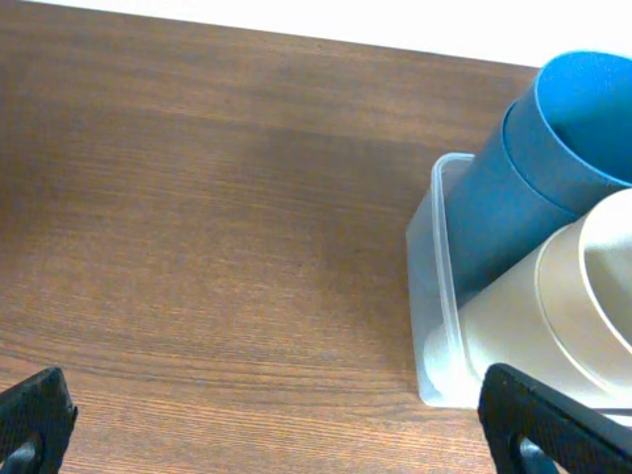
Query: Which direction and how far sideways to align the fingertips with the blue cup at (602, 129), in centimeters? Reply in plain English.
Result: 20.1cm to the right to line up with the blue cup at (602, 129).
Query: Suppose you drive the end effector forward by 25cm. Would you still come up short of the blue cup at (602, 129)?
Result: No.
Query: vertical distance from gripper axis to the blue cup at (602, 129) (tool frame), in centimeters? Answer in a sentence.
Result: Go 1.7cm up.
